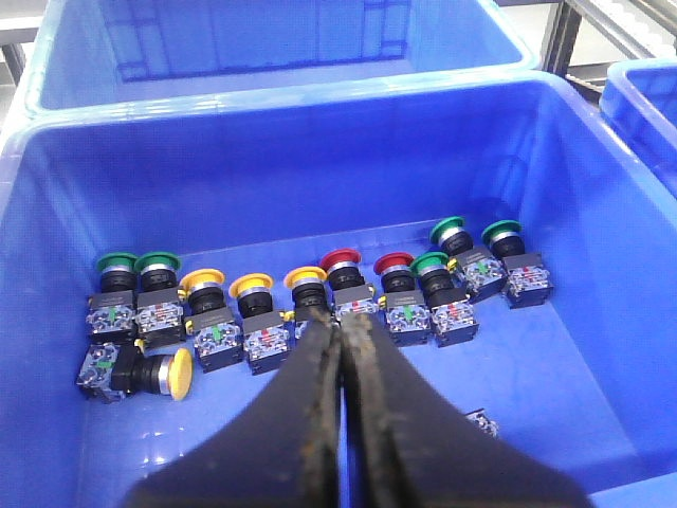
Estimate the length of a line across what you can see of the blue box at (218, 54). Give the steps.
Real size ≈ 42.0 cm
Edge pixels: (33, 58), (525, 48)
Size in the image = √((525 − 33)² + (58 − 48)²) = 492 px
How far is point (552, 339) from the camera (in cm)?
44.4
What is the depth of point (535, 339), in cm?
44.3
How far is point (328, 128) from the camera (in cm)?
42.0
